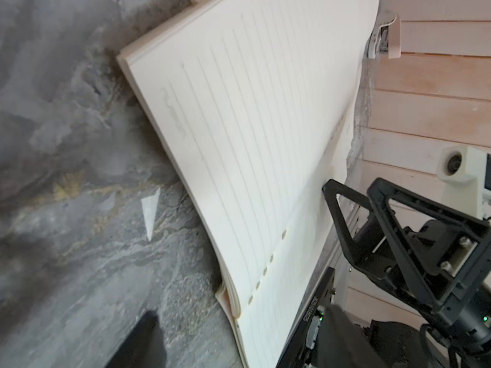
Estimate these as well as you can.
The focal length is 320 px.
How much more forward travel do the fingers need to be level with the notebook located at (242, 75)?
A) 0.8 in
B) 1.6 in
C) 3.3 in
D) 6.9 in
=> C
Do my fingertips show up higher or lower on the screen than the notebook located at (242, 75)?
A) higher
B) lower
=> B
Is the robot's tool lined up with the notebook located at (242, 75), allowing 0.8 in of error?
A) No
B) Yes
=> A
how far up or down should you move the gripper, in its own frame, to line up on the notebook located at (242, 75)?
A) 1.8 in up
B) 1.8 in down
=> A
